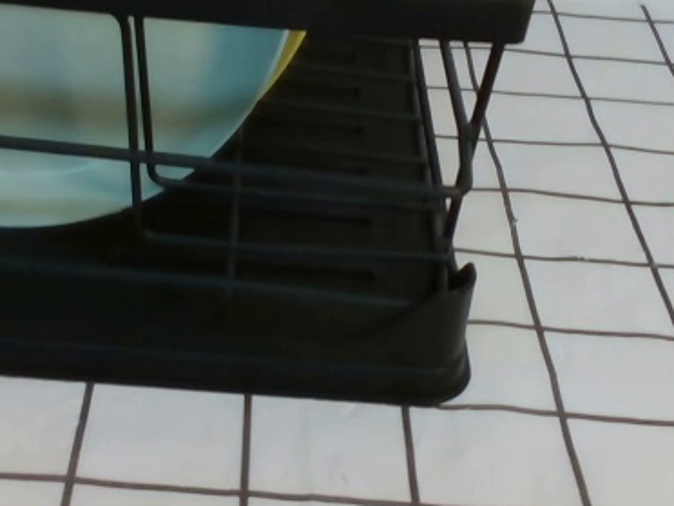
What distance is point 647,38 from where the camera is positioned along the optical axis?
1.605 feet

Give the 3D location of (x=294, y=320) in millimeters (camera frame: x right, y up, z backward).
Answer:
(-12, -19, -305)

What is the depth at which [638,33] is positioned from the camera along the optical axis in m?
0.491

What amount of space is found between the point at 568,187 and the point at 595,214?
1.6cm

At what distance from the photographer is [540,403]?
0.311 meters

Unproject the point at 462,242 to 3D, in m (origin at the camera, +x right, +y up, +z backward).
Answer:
(0.041, 0.003, -0.365)

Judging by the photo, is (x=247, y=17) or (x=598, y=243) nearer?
(x=247, y=17)

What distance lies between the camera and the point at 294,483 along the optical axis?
0.906 feet

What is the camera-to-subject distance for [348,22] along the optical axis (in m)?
0.244

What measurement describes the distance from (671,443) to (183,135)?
164 mm

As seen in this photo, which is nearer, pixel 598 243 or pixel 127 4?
pixel 127 4

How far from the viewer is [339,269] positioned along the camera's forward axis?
0.328 metres

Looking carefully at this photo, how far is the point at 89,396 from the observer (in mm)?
289

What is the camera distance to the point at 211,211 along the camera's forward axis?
347 millimetres

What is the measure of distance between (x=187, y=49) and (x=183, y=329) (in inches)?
3.25

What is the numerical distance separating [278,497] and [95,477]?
0.046 metres

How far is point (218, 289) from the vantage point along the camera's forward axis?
0.309 m

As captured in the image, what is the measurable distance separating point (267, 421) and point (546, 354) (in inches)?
3.49

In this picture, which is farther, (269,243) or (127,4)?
(269,243)

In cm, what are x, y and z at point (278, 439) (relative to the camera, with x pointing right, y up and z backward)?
(-1.5, -4.9, -28.6)

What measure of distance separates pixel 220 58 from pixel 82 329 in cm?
8.8
